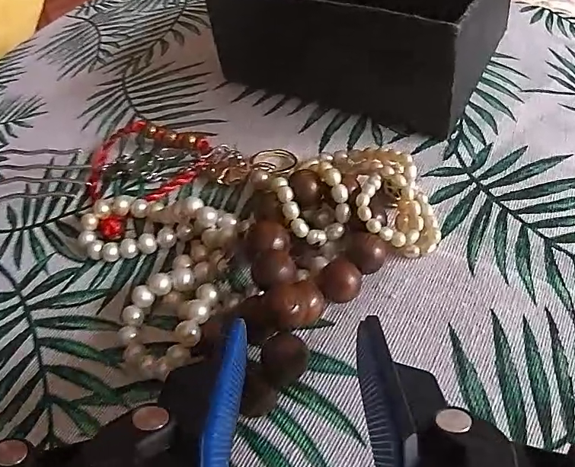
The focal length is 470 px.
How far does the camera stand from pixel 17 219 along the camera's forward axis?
0.666 ft

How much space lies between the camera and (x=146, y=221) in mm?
188

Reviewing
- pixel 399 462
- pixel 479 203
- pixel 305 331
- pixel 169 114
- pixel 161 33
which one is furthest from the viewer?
pixel 161 33

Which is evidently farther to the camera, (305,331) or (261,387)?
(305,331)

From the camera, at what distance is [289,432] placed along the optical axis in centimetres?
12.7

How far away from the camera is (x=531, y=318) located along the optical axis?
0.14 metres

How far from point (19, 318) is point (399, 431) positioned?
0.508 ft

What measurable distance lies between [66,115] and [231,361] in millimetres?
224

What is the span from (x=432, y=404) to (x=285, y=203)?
91 mm

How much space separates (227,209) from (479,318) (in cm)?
10.4

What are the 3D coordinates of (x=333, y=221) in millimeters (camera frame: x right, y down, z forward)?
(16, -4, 160)

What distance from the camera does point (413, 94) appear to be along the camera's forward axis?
18.6 cm

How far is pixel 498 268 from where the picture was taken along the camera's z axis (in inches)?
5.98

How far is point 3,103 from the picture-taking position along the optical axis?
0.29 m

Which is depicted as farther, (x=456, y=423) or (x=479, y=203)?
(x=479, y=203)

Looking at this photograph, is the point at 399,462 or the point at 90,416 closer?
the point at 399,462

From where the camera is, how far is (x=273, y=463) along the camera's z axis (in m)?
0.12

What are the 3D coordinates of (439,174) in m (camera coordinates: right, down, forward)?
(0.062, -0.024, 0.183)

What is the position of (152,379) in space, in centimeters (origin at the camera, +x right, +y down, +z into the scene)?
(-4.4, 4.7, 14.3)

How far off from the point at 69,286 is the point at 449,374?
0.14m

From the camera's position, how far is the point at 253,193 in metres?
0.19

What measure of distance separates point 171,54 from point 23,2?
1.482ft

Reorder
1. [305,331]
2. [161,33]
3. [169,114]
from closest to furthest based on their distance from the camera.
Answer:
[305,331] < [169,114] < [161,33]
